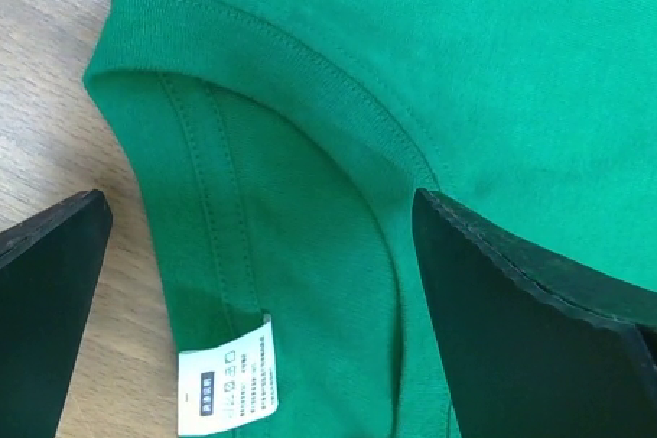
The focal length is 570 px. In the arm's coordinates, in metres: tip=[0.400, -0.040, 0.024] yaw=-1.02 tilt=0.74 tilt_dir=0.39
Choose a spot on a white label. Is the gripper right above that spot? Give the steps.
White label: at (230, 382)
Going straight down, the gripper lands at: (255, 192)
Gap right in the picture: about -0.008 m
Gap up in the picture: about -0.054 m
Picture right, in the arm's axes = (cos(yaw), sin(yaw)) = (cos(-1.02), sin(-1.02)) = (0.523, -0.852)
Picture up, in the arm's axes = (-sin(yaw), cos(yaw)) = (0.852, 0.523)
Move = gap right * picture right + gap up * picture up = -0.008 * (0.523, -0.852) + (-0.054) * (0.852, 0.523) = (-0.050, -0.021) m
Target = tip + move = (0.400, -0.040) + (-0.050, -0.021) = (0.350, -0.061) m
Distance to move = sqrt((-0.050)^2 + (-0.021)^2) = 0.054 m
Lined up (within 0.02 m)? 0.054 >= 0.02, so no
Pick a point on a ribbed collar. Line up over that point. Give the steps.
Ribbed collar: at (250, 39)
Going straight down, the gripper lands at: (255, 192)
Gap right in the picture: about -0.001 m
Gap up in the picture: about 0.043 m
Picture right, in the arm's axes = (cos(yaw), sin(yaw)) = (cos(-1.02), sin(-1.02)) = (0.523, -0.852)
Picture up, in the arm's axes = (-sin(yaw), cos(yaw)) = (0.852, 0.523)
Move = gap right * picture right + gap up * picture up = -0.001 * (0.523, -0.852) + 0.043 * (0.852, 0.523) = (0.036, 0.023) m
Target = tip + move = (0.400, -0.040) + (0.036, 0.023) = (0.436, -0.017) m
Distance to move = sqrt(0.036^2 + 0.023^2) = 0.043 m
Lined up before moving (within 0.02 m)? 0.043 >= 0.02, so no
